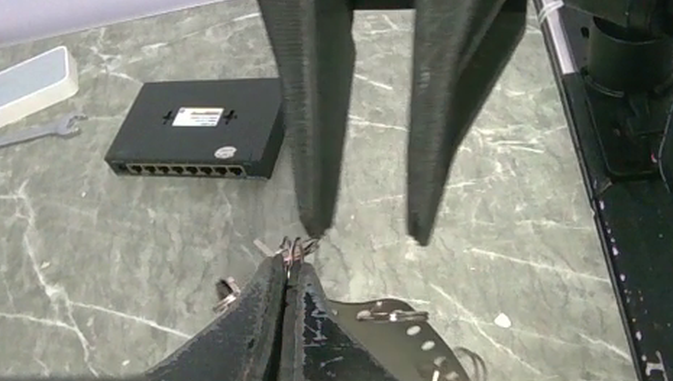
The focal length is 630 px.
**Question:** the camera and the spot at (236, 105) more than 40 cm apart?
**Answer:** yes

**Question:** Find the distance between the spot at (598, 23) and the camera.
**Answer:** 46.2 cm

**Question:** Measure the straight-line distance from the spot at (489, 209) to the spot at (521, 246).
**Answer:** 4.0 cm

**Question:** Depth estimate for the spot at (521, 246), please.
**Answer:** 44.5 cm

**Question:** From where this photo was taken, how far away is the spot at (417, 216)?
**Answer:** 14.7 cm

